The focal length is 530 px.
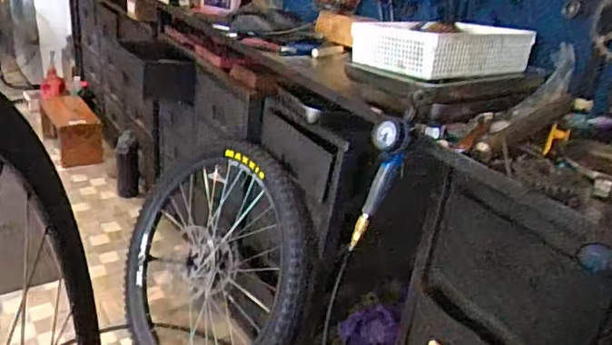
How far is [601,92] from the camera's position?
109.1 centimetres

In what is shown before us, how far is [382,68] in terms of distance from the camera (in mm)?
1070

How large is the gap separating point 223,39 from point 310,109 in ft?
1.627

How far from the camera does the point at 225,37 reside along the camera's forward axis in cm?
159.5

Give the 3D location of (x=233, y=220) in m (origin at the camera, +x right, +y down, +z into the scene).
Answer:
(-0.201, 0.133, 1.486)

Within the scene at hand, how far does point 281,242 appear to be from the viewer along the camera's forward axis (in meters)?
1.300

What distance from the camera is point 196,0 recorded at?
1864 millimetres

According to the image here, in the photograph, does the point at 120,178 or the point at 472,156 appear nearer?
the point at 472,156

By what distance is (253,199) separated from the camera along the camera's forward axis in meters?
1.434

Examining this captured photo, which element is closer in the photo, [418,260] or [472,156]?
[472,156]

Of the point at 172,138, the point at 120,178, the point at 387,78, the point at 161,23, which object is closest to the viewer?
the point at 387,78

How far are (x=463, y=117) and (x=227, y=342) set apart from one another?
830 mm

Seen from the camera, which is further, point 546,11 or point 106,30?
point 106,30

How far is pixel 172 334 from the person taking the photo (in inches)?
65.54

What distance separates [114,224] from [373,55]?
145.6cm

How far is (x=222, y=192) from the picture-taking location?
4.963ft

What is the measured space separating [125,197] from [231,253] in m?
1.053

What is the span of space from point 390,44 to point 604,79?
44.8 cm

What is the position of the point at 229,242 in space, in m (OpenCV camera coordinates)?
(-0.208, 0.190, 1.443)

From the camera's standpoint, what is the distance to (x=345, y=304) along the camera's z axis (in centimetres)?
140.7

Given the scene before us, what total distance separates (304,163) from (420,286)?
405mm

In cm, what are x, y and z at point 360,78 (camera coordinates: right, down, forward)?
(11.7, -20.0, 113.6)

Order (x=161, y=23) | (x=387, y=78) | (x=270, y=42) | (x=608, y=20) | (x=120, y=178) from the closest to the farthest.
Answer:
(x=608, y=20) < (x=387, y=78) < (x=270, y=42) < (x=161, y=23) < (x=120, y=178)
